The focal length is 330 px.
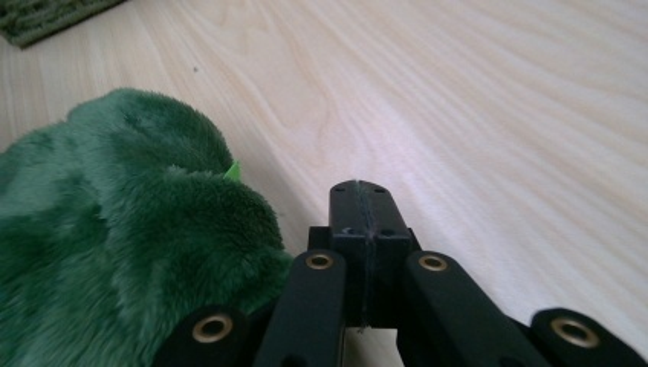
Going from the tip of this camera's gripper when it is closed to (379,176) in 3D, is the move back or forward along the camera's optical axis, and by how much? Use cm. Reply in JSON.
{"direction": "forward", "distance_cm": 4.1}

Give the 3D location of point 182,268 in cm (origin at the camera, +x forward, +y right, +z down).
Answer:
(9.2, -3.9, 2.4)

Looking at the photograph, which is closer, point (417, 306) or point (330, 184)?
point (417, 306)

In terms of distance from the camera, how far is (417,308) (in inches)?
2.43

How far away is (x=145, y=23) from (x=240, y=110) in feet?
0.45

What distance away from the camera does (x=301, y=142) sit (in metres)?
0.17

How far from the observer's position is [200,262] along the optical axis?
93 mm

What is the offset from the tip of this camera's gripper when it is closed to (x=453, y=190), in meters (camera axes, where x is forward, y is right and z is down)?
(0.031, 0.047, -0.003)

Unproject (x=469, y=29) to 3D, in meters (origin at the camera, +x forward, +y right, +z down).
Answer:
(0.189, 0.084, -0.088)

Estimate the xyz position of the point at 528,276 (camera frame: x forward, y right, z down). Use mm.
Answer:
(122, 76, 34)

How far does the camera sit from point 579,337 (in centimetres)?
5.2

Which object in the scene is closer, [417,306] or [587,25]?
[417,306]

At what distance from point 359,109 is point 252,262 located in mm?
114

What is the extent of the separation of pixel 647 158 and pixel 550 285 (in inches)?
2.79

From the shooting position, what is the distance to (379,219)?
0.08m

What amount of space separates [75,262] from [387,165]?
12.1 centimetres

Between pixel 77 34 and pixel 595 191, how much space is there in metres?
0.36

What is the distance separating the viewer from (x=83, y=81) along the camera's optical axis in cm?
23.2

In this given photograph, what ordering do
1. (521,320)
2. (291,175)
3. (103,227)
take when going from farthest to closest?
(291,175)
(521,320)
(103,227)

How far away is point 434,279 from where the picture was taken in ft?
0.21

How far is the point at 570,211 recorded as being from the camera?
13.1 centimetres

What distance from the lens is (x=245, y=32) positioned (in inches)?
8.81

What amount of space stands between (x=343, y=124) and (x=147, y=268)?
0.373 ft

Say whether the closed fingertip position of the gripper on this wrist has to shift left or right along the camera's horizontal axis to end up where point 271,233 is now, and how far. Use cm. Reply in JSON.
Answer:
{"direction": "left", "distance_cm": 2.4}

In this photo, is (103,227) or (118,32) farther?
(118,32)

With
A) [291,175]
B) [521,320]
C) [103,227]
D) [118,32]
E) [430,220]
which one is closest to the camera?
[103,227]

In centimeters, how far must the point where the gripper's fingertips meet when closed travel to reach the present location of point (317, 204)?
4.2
